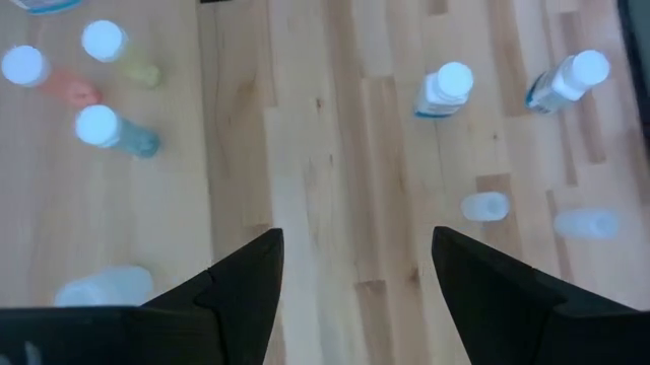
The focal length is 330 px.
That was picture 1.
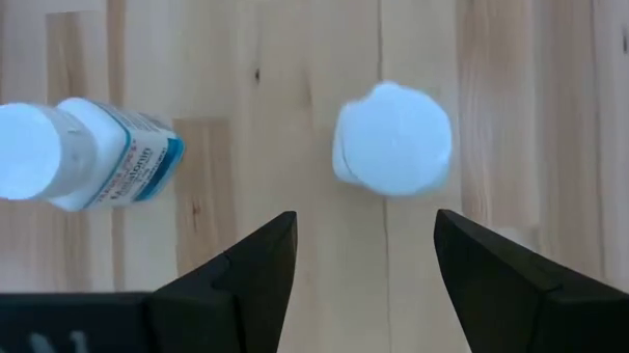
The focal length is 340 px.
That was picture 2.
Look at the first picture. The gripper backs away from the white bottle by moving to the left.
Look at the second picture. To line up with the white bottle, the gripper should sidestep left.
